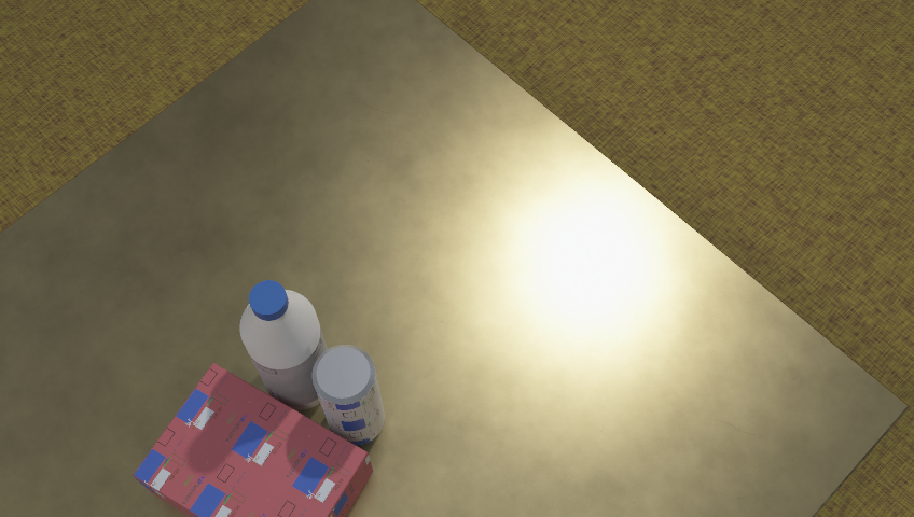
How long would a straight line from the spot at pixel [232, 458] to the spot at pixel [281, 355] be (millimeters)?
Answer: 112
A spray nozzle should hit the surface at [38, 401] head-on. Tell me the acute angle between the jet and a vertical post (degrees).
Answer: 0
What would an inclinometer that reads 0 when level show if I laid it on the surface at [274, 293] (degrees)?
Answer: 0
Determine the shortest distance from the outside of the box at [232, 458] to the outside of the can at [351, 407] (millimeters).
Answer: 8
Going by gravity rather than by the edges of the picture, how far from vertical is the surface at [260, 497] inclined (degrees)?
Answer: 90
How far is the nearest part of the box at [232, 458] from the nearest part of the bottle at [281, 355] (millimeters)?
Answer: 9
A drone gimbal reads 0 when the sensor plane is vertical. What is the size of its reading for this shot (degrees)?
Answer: 65
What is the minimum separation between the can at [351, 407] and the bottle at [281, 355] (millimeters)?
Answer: 11
